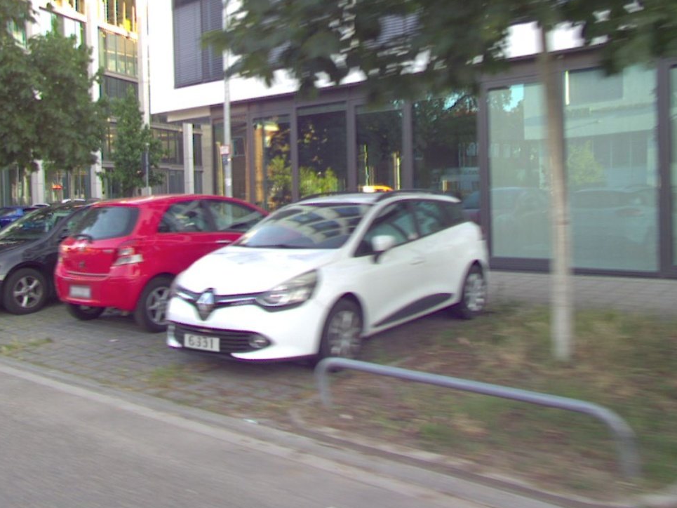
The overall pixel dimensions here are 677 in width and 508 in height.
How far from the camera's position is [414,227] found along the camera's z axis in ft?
23.3

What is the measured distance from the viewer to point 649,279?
34.0 ft

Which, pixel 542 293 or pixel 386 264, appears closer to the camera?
pixel 386 264

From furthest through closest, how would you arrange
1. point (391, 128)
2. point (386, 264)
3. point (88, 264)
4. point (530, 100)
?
point (530, 100), point (391, 128), point (88, 264), point (386, 264)

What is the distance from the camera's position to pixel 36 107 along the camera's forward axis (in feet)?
37.3

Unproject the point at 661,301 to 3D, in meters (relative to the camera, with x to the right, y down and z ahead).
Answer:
(3.70, 0.51, 8.59)

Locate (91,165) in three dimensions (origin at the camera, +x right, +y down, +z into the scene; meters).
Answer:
(-4.50, -1.56, 12.32)

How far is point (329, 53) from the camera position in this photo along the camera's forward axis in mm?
5203

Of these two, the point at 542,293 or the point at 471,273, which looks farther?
the point at 542,293

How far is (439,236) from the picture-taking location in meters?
7.47

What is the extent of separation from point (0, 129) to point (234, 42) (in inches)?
310

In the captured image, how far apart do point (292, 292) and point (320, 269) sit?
0.32 meters

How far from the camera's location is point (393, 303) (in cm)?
656

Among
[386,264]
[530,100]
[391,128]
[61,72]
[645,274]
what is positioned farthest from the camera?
[530,100]

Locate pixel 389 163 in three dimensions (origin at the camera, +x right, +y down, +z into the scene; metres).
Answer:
(1.48, -2.62, 21.03)

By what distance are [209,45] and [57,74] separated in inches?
288

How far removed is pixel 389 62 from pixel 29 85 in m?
7.73

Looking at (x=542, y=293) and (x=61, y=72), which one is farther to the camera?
(x=61, y=72)

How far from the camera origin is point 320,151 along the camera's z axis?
19.5m

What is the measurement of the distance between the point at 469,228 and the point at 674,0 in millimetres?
3668

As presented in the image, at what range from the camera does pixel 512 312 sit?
803 cm

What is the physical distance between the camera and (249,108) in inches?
589

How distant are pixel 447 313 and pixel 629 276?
13.6 ft
